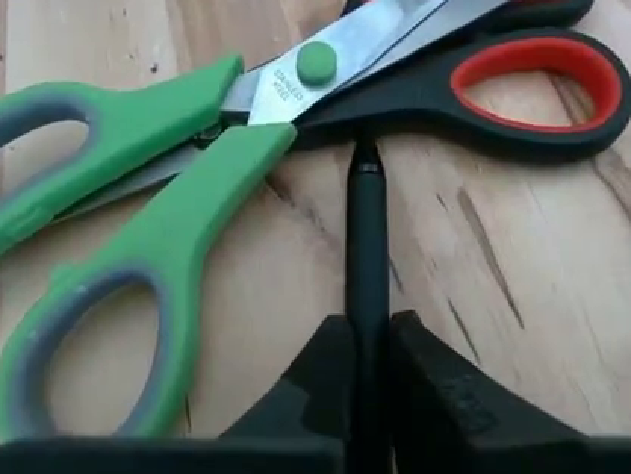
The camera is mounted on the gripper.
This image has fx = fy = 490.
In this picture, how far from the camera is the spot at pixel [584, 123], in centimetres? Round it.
I'd estimate 12 centimetres.
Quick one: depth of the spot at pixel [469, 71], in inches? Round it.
Depth: 5 inches.
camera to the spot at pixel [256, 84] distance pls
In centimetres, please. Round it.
I'd estimate 12 centimetres.
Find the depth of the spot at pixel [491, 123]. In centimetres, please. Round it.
About 12 centimetres from the camera.
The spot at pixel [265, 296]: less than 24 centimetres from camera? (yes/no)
yes
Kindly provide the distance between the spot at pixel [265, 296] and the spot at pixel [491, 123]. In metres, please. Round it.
I get 0.07 metres.
